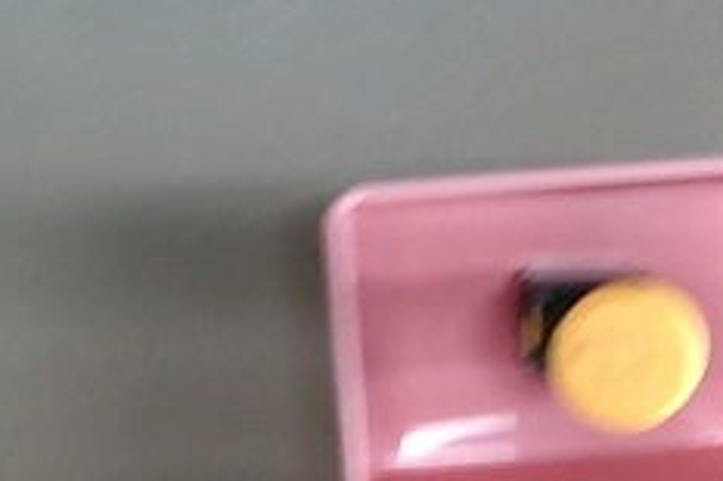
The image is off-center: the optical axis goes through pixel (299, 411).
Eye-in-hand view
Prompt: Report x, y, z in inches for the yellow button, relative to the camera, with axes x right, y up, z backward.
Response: 3.4, 0.7, -12.2

